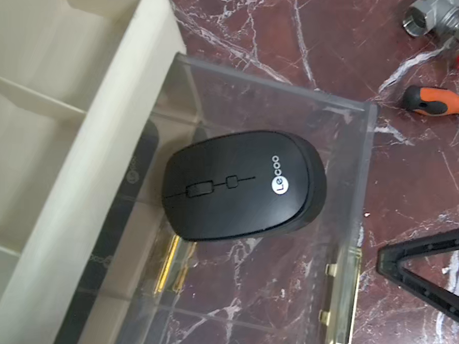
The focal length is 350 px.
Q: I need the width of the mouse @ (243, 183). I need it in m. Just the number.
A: 0.056
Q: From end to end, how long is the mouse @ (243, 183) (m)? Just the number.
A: 0.096
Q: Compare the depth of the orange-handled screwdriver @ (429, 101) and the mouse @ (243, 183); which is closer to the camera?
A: mouse
